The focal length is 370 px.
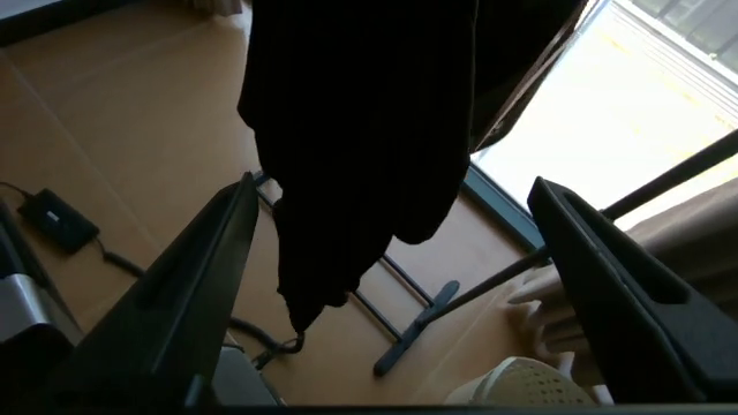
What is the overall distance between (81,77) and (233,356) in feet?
3.902

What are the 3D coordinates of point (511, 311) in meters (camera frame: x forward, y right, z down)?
(1.355, 0.529, 0.388)

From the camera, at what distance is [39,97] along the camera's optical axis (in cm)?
127.1

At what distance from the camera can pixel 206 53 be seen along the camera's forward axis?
1.539 meters

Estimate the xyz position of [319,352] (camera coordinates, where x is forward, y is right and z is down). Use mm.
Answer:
(1178, -145, 463)

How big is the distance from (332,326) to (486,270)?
609 mm

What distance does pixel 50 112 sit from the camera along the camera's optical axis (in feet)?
4.130

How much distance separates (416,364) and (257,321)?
53.4 centimetres

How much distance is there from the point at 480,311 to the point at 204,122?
1231mm

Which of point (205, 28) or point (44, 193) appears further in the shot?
point (205, 28)

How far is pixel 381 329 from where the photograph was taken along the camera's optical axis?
1245 millimetres

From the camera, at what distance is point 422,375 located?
120.2cm

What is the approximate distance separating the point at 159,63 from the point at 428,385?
5.030 feet

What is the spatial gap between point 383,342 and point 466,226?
1.841 feet

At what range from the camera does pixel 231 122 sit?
1.441 meters

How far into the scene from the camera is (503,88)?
62.9 centimetres

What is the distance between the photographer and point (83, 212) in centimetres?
115.2

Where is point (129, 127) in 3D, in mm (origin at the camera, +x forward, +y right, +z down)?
(1311, -833, -275)

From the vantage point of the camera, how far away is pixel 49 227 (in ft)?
3.593
